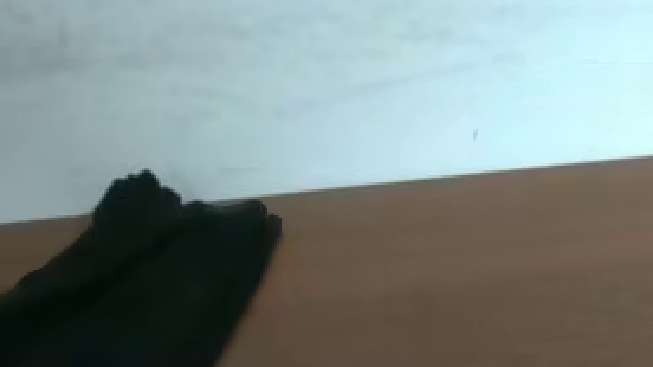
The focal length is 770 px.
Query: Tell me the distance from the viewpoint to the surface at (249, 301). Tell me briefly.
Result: I'd estimate 48.2 centimetres.
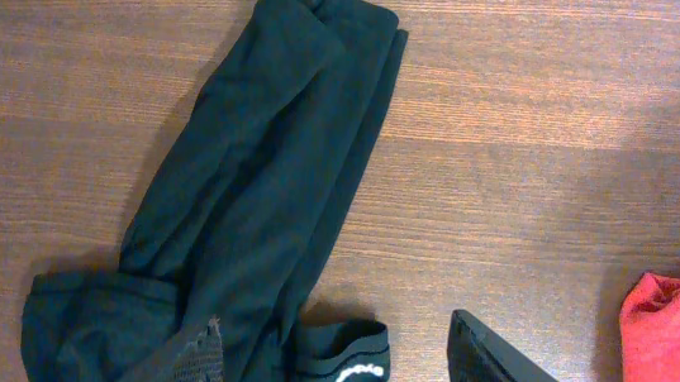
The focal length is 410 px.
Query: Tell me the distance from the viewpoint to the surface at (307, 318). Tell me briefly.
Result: I'd estimate 34.0 centimetres.
